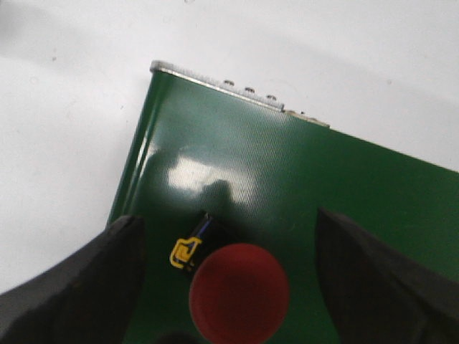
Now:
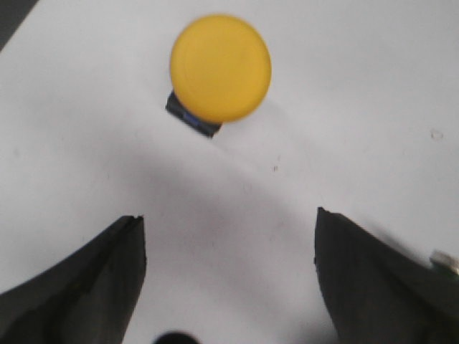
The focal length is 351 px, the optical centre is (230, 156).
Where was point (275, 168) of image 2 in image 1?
[54, 61]
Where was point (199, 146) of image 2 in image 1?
out of view
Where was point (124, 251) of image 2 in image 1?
on the gripper
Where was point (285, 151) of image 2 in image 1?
[58, 46]
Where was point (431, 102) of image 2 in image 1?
out of view
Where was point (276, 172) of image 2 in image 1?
[55, 64]
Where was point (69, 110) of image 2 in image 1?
out of view
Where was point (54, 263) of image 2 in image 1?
out of view
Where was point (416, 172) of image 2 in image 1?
[180, 36]
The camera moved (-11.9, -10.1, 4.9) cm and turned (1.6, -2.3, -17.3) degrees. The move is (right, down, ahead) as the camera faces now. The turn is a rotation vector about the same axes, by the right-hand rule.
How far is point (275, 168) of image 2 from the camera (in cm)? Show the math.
Match in image 1: (54, 61)
Lens distortion: small
With the camera's turn undone = (54, 61) rotated by (-1.6, 2.3, 17.3) degrees = (106, 28)
Parallax in x = 106 - 275 = -169 px
Pixels from centre = 106 - 230 = -124 px
Depth = (focal length * move right - pixels from centre * move ahead) / parallax = (351 * (-11.9) - (-124) * 4.9) / (-169) = (-4176.9 - (-607.6)) / (-169) = -3569.3 / (-169) = 21.1 cm
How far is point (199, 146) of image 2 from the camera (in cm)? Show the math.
Match in image 1: out of view, so can't triangulate
Depth ~ 20.5 cm
